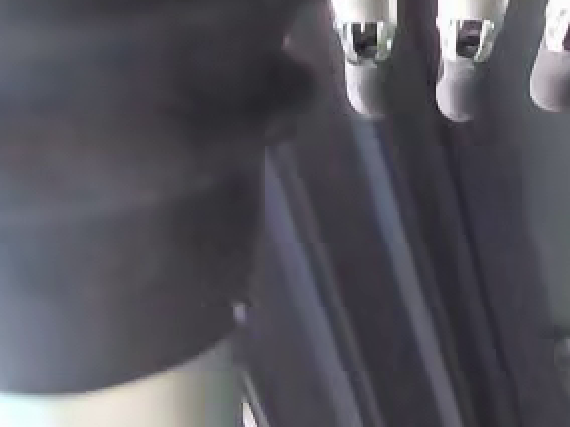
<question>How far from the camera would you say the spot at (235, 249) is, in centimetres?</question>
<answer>I'd estimate 8.2 cm.</answer>
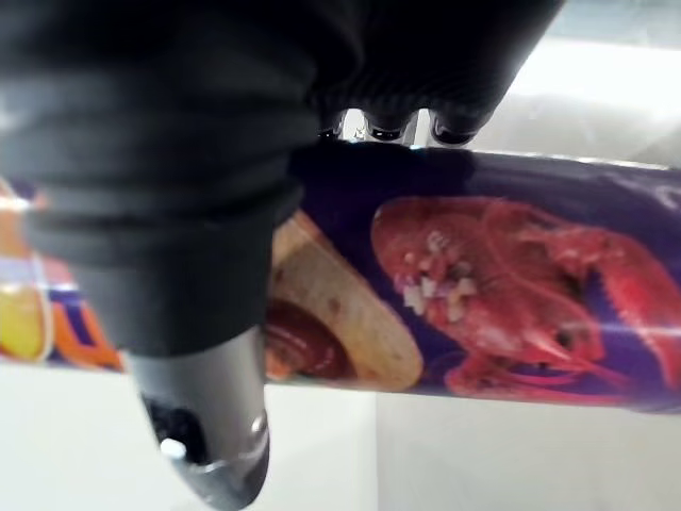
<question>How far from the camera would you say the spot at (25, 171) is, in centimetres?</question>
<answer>I'd estimate 4.3 cm.</answer>
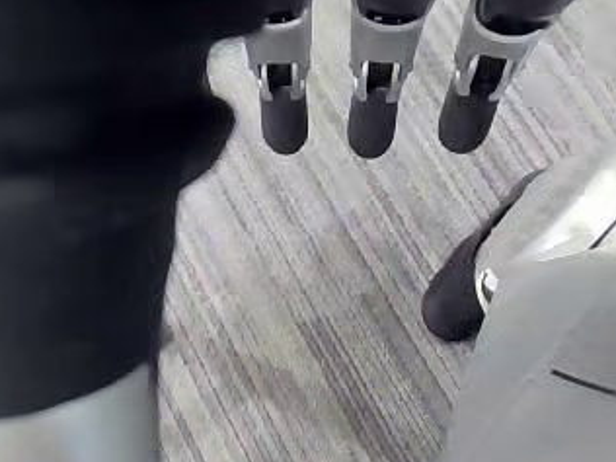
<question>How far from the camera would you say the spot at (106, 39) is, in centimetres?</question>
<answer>I'd estimate 6.2 cm.</answer>
